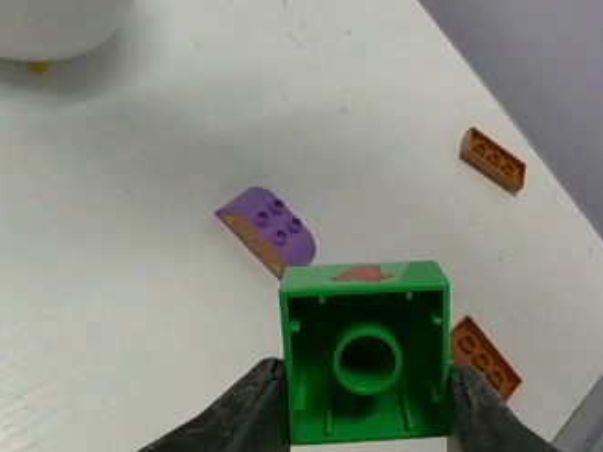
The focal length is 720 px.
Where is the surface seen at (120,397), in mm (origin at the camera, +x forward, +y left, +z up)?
(379, 92, -89)

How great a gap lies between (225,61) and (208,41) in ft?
0.062

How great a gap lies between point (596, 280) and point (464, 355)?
0.208m

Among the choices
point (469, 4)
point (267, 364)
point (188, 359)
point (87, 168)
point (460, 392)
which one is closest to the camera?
point (460, 392)

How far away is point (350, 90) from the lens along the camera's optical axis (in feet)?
1.959

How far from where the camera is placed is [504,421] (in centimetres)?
10.3

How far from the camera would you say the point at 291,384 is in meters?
0.137

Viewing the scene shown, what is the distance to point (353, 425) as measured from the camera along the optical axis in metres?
0.143

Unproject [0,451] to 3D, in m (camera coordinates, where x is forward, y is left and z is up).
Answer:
(0.341, 0.137, -0.104)

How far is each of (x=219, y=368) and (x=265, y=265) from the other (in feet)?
0.261

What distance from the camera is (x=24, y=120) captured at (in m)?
0.441

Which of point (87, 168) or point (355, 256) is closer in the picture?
point (87, 168)

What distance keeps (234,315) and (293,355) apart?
0.980ft

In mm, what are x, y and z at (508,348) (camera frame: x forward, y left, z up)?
(531, -158, -93)

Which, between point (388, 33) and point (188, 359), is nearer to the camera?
point (188, 359)

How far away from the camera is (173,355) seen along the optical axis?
1.329 ft

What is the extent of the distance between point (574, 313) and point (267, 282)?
289mm

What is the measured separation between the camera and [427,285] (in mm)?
139

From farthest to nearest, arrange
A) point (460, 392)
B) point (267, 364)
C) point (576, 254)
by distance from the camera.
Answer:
point (576, 254), point (267, 364), point (460, 392)

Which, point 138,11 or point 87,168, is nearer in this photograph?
point 87,168

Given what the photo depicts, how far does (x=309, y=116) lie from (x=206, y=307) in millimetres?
194

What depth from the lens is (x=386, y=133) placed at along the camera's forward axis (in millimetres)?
593

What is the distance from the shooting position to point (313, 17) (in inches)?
24.60
